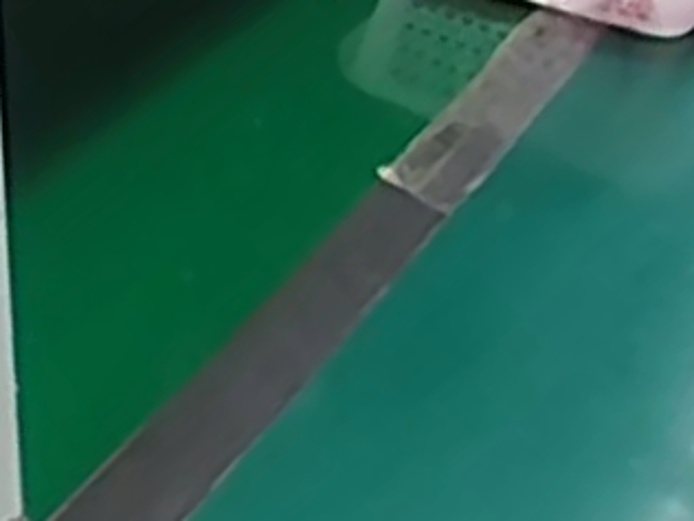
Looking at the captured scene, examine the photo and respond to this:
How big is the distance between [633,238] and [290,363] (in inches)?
9.18

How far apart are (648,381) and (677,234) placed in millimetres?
139

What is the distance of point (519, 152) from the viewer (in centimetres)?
84.7

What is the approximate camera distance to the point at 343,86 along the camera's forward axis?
1.00 m

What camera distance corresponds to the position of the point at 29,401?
69.6cm

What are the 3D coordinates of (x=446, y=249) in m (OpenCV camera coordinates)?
(0.051, -0.006, 0.730)

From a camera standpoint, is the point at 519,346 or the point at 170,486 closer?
the point at 170,486

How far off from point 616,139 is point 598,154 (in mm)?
14

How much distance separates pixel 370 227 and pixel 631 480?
0.662 ft

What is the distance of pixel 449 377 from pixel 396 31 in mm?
409

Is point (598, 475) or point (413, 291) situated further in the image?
point (413, 291)

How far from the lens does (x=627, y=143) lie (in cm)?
86.7

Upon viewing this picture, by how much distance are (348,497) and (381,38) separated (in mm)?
483

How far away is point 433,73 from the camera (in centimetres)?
99.4

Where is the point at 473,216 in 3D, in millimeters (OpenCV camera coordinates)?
(67, -23, 760)

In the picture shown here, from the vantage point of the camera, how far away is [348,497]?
59.0cm

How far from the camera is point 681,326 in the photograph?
2.343ft

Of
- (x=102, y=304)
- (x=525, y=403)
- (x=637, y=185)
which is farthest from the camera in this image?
(x=637, y=185)

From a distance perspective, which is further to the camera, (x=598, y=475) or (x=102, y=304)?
(x=102, y=304)

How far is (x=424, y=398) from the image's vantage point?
638 millimetres

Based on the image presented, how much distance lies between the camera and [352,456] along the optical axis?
0.61 metres

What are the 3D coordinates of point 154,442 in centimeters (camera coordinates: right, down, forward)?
(-8.1, 7.6, 60.3)

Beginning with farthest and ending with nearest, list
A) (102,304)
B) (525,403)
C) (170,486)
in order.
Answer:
(102,304), (525,403), (170,486)
